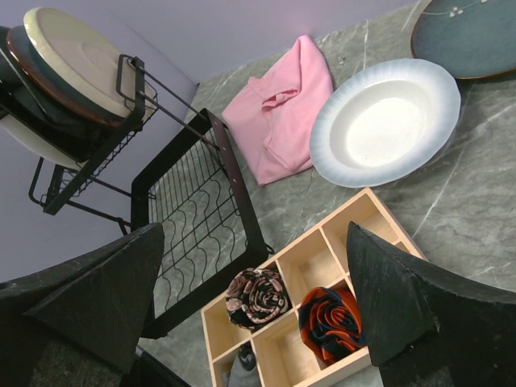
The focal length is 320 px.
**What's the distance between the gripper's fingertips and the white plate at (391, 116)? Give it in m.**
About 0.38 m.

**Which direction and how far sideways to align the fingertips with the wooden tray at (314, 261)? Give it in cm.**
8 cm to the right.

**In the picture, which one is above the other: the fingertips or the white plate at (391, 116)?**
The white plate at (391, 116).

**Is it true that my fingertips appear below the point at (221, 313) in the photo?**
No.

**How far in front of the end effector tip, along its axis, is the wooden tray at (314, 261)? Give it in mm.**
About 130 mm.

